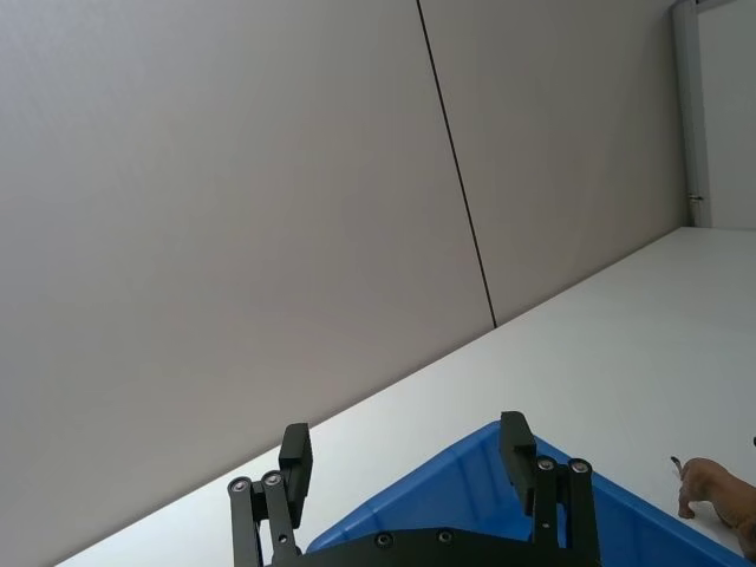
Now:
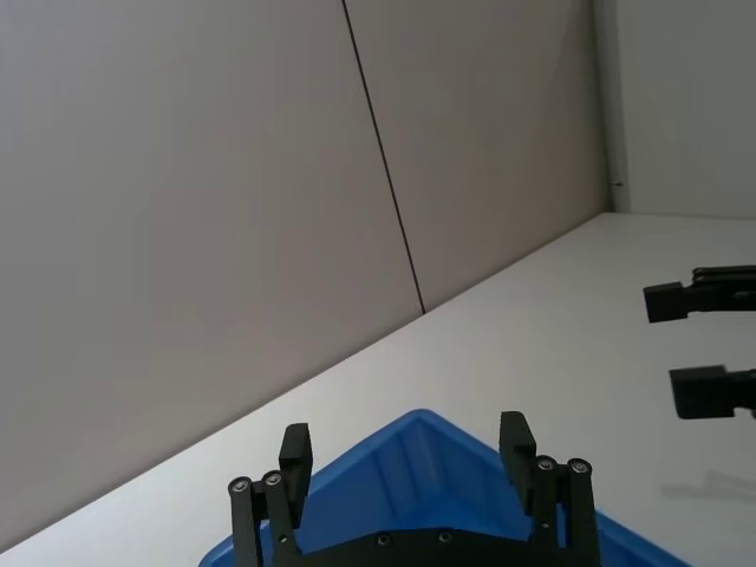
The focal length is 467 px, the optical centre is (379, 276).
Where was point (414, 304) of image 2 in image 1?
[485, 317]
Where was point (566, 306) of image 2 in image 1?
[644, 323]
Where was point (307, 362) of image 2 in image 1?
[383, 370]
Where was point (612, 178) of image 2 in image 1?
[692, 191]
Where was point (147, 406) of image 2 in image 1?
[239, 406]
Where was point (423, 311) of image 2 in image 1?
[495, 324]
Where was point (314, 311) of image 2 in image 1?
[391, 321]
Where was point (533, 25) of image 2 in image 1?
[609, 39]
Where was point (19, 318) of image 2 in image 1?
[138, 322]
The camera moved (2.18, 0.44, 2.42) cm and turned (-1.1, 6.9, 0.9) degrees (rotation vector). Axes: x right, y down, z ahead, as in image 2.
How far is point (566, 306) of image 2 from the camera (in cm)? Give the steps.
Same point in image 1: (644, 323)
Lens distortion: small
Without the rotation = (644, 323) rotated by (1.1, -6.9, -0.9) degrees = (574, 308)
Shift in x = 574 − 566 = 8 px, too small to triangulate
Estimated depth ≈ 56.0 cm
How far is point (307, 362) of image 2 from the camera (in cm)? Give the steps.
Same point in image 1: (383, 370)
Lens distortion: small
Without the rotation = (383, 370) rotated by (1.1, -6.9, -0.9) degrees = (328, 362)
Shift in x = 328 − 307 = 21 px
Pixels from centre = 328 − 379 = -51 px
Depth = (focal length × move right − pixels from centre × move ahead) ÷ shift = (467 × 2.18 − (-51) × 2.42) ÷ 21 = (1018.06 − (-123.42)) ÷ 21 = 1141.48 ÷ 21 = 54.4 cm
